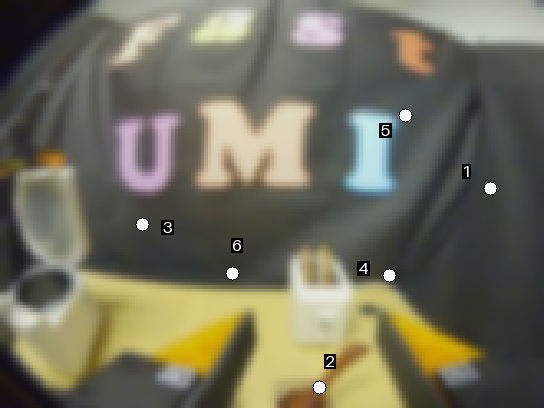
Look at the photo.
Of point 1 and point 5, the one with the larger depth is point 5.
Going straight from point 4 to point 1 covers 52.9cm.
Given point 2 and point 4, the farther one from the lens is point 4.
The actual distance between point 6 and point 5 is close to 92.3cm.
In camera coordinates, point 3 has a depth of 75.5cm.
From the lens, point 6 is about 81.6cm away.
